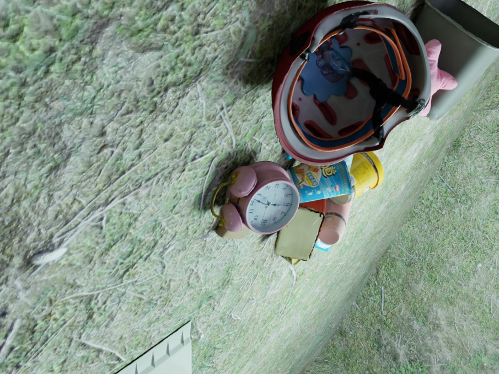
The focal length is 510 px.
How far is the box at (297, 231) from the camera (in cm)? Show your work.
Edges: (314, 201), (292, 264)
Actual span ≈ 14.5 cm
Span in the image = √((314 − 292)² + (264 − 201)²) = 67 px
Depth = focal length × actual span ÷ span in the image = 510 × 14.5 ÷ 67 = 110.4 cm
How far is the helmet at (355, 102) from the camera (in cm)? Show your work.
Edges: (343, 1), (342, 160)
Actual span ≈ 22.8 cm
Span in the image = √((343 − 342)² + (160 − 1)²) = 159 px
Depth = focal length × actual span ÷ span in the image = 510 × 22.8 ÷ 159 = 73.1 cm
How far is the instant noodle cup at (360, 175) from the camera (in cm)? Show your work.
Edges: (372, 151), (344, 204)
Actual span ≈ 14.4 cm
Span in the image = √((372 − 344)² + (204 − 151)²) = 60 px
Depth = focal length × actual span ÷ span in the image = 510 × 14.4 ÷ 60 = 122.4 cm
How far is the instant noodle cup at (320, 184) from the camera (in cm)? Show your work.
Edges: (291, 179), (349, 169)
Actual span ≈ 11.4 cm
Span in the image = √((349 − 291)² + (179 − 169)²) = 59 px
Depth = focal length × actual span ÷ span in the image = 510 × 11.4 ÷ 59 = 98.5 cm
